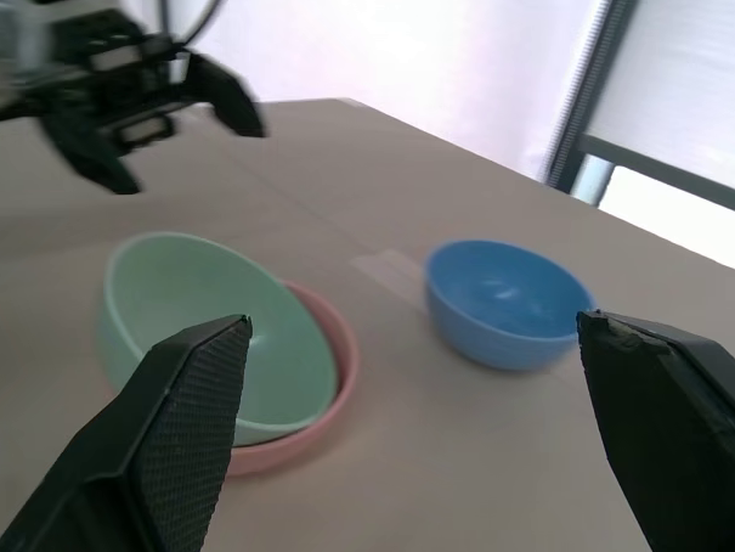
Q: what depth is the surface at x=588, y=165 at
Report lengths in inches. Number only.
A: 37.0
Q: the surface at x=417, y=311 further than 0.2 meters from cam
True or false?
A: true
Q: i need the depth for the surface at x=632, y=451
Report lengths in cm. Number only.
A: 7.9
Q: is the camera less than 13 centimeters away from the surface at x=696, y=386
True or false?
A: true
